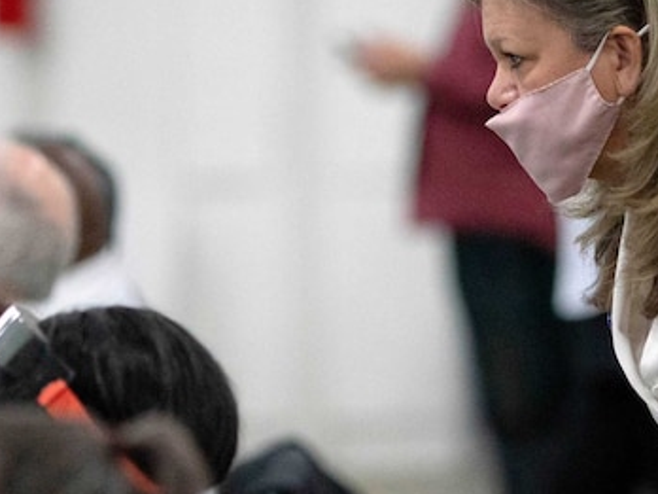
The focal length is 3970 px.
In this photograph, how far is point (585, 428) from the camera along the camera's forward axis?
841cm

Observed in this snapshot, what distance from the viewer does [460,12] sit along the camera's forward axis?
9703 millimetres

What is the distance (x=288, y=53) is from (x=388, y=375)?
1238mm

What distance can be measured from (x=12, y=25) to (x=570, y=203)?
9.95 meters

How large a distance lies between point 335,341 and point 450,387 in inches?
18.9

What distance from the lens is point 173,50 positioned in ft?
46.4

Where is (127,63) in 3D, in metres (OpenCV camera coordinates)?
(-0.73, -0.66, 14.32)

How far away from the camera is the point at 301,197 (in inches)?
564

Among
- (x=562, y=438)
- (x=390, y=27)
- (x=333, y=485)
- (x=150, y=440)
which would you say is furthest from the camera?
(x=390, y=27)

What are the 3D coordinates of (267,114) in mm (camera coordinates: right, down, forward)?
(-220, -474, 14232)

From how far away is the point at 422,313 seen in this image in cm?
1445

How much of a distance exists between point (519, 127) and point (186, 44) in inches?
383

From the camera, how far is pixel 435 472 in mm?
14524

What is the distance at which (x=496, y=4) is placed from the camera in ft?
14.4

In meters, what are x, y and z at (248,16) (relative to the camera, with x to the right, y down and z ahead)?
(-0.29, -0.82, 14.13)

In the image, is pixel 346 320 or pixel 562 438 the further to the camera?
pixel 346 320

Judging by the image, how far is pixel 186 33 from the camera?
1410cm

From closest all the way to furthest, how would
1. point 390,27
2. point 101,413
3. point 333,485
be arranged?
point 101,413
point 333,485
point 390,27

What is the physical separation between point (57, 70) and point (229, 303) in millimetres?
1084

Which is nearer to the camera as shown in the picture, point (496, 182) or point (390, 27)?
point (496, 182)

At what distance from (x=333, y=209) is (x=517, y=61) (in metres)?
9.93

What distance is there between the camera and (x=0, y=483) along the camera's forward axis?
318 cm

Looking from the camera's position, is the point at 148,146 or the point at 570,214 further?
the point at 148,146
